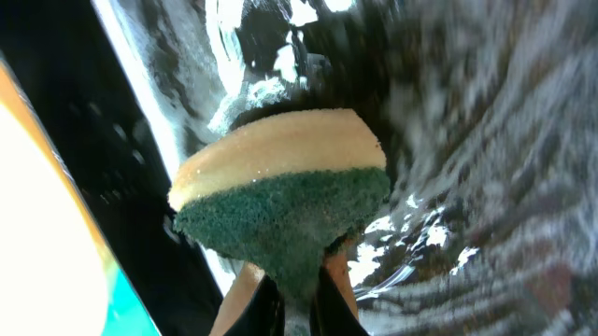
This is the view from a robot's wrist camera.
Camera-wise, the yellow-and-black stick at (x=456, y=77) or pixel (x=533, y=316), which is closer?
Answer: No yellow-and-black stick in view.
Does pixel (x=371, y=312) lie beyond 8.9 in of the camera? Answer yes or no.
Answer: No.
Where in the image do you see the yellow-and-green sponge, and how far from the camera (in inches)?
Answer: (x=279, y=187), 2.8 in
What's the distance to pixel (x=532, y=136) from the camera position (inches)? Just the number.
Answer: 4.0
